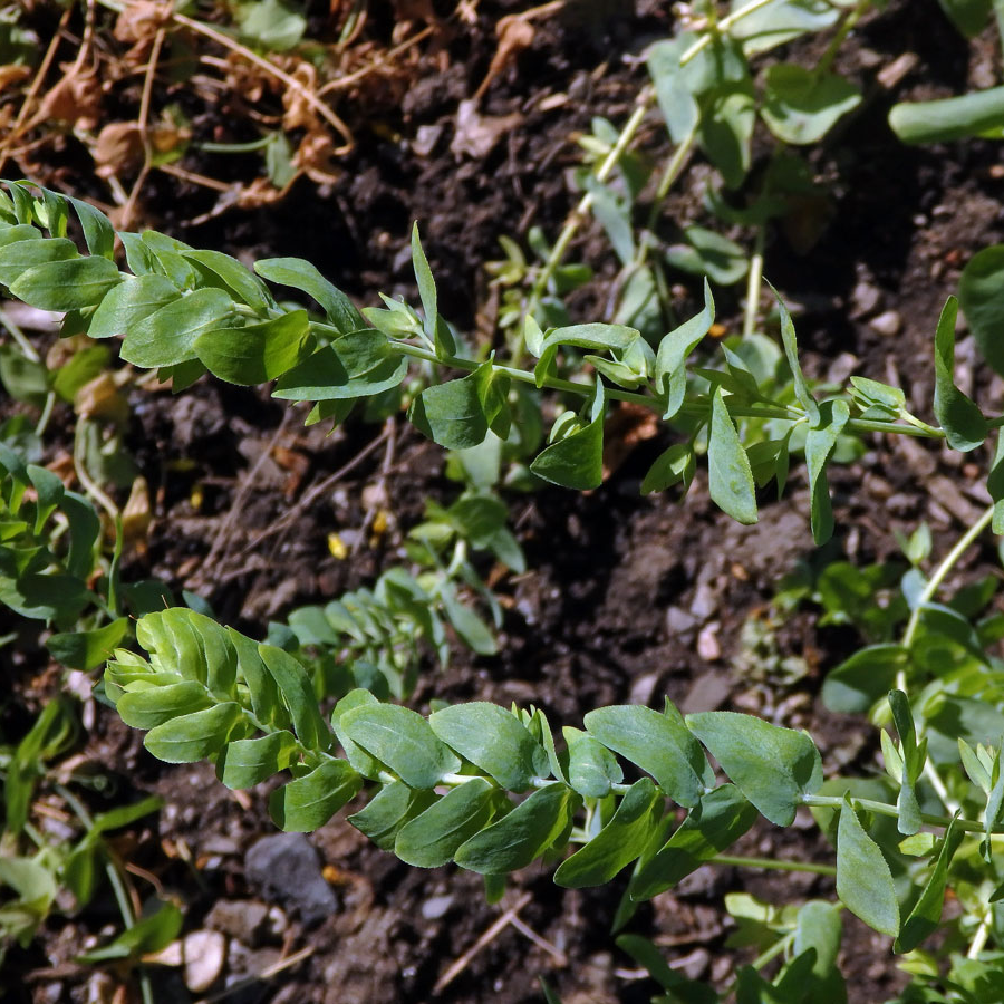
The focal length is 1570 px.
The thin stick seen at (276, 74) measures 2 millimeters across.
Of the plant stem seen at (944, 573) and the thin stick seen at (276, 74), nearest the camera position is the plant stem.
